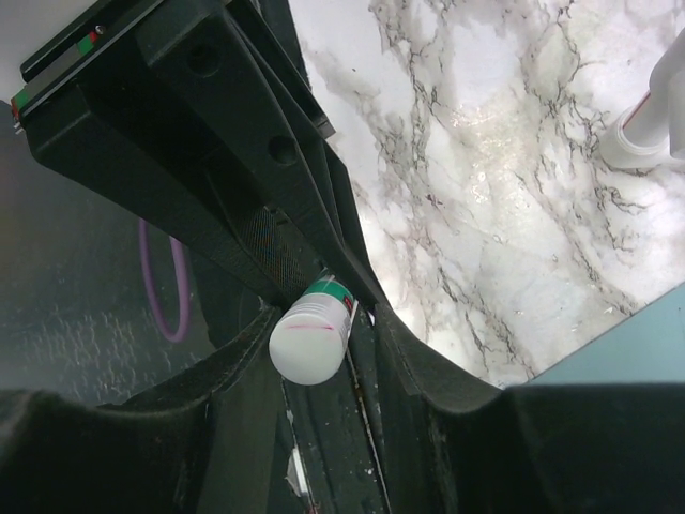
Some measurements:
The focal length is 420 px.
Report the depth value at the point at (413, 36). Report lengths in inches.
14.0 inches
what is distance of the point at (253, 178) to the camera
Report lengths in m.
0.167 meters
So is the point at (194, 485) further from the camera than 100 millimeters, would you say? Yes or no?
no
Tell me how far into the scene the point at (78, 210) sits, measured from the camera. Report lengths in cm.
45.1 centimeters
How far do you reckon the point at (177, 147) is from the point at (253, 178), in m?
0.039 meters
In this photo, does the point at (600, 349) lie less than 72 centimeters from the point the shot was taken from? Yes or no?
yes
